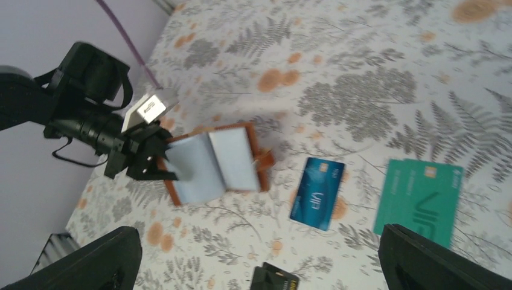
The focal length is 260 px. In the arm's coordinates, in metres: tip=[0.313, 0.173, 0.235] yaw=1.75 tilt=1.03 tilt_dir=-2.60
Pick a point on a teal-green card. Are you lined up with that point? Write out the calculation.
Teal-green card: at (422, 184)
Going straight down, the gripper lands at: (378, 266)
Error right in the image: about 0.058 m
Error up in the image: about 0.076 m
Image right, in the arm's axes = (cos(yaw), sin(yaw)) = (cos(1.75), sin(1.75)) = (-0.178, 0.984)
Image up, in the arm's axes = (-sin(yaw), cos(yaw)) = (-0.984, -0.178)
Move = error right * image right + error up * image up = 0.058 * (-0.178, 0.984) + 0.076 * (-0.984, -0.178) = (-0.085, 0.044) m
New position = tip + move = (0.313, 0.173) + (-0.085, 0.044) = (0.228, 0.217) m
Length of the move = sqrt((-0.085)^2 + 0.044^2) = 0.096 m
Lined up (within 0.02 m)? 0.096 >= 0.02, so no
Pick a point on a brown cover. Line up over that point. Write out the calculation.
Brown cover: at (262, 154)
Going straight down, the gripper lands at: (378, 266)
Error right in the image: about -0.110 m
Error up in the image: about 0.138 m
Image right, in the arm's axes = (cos(yaw), sin(yaw)) = (cos(1.75), sin(1.75)) = (-0.178, 0.984)
Image up, in the arm's axes = (-sin(yaw), cos(yaw)) = (-0.984, -0.178)
Move = error right * image right + error up * image up = -0.110 * (-0.178, 0.984) + 0.138 * (-0.984, -0.178) = (-0.116, -0.133) m
New position = tip + move = (0.313, 0.173) + (-0.116, -0.133) = (0.197, 0.040) m
Length of the move = sqrt((-0.116)^2 + (-0.133)^2) = 0.176 m
Lined up already (within 0.02 m)? 0.176 >= 0.02, so no
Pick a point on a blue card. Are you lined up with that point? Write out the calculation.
Blue card: at (317, 193)
Going straight down, the gripper lands at: (378, 266)
Error right in the image: about -0.056 m
Error up in the image: about 0.086 m
Image right, in the arm's axes = (cos(yaw), sin(yaw)) = (cos(1.75), sin(1.75)) = (-0.178, 0.984)
Image up, in the arm's axes = (-sin(yaw), cos(yaw)) = (-0.984, -0.178)
Move = error right * image right + error up * image up = -0.056 * (-0.178, 0.984) + 0.086 * (-0.984, -0.178) = (-0.075, -0.070) m
New position = tip + move = (0.313, 0.173) + (-0.075, -0.070) = (0.238, 0.103) m
Length of the move = sqrt((-0.075)^2 + (-0.070)^2) = 0.103 m
Lined up (within 0.02 m)? 0.103 >= 0.02, so no
